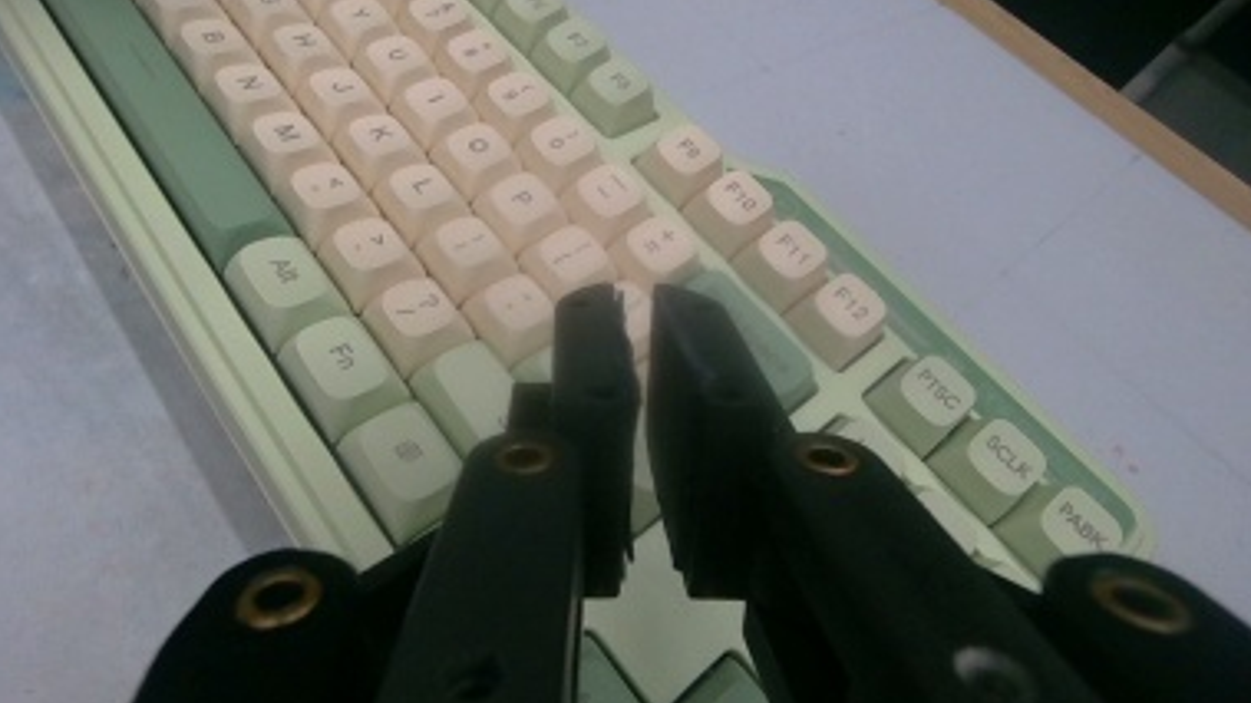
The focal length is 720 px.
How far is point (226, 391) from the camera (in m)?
0.138
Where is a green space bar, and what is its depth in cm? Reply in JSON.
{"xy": [226, 206], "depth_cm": 15.2}
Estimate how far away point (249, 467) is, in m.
0.144
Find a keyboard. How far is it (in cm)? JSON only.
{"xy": [381, 153], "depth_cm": 16.9}
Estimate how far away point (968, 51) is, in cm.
34.6
